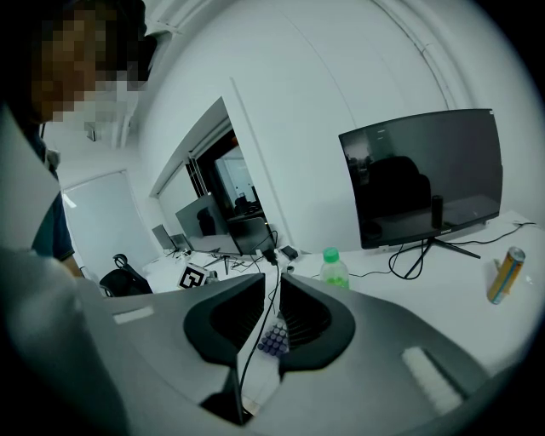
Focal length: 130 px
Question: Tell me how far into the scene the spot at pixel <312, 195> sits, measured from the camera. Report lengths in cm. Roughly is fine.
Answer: roughly 61 cm

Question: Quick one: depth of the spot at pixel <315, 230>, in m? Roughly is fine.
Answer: roughly 0.66 m

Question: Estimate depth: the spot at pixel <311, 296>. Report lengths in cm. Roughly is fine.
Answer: roughly 7 cm

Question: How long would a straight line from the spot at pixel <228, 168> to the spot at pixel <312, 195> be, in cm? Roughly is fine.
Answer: roughly 82 cm

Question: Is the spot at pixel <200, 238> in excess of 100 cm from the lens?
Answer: no

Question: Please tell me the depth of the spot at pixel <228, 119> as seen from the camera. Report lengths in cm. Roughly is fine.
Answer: roughly 82 cm

